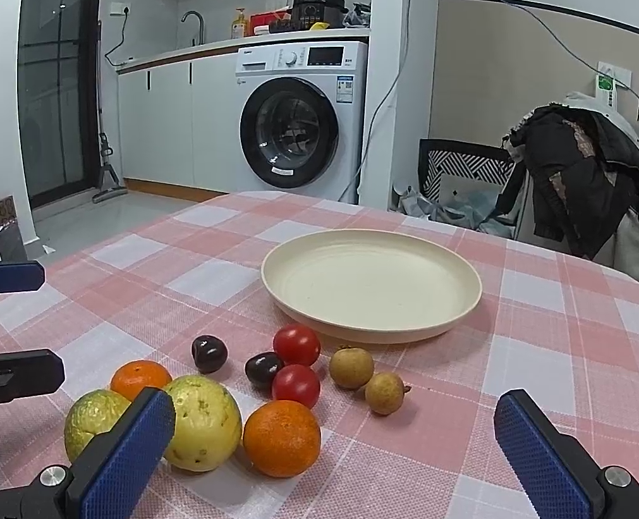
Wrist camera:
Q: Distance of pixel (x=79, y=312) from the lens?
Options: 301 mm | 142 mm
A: 301 mm
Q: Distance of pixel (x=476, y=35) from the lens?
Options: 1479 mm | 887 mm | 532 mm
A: 1479 mm
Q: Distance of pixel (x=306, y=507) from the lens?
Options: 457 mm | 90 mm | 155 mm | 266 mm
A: 155 mm
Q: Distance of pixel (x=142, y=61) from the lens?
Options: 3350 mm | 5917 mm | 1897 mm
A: 1897 mm
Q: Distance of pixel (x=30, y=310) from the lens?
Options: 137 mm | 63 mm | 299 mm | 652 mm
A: 299 mm
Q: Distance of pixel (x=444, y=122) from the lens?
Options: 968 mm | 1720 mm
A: 1720 mm
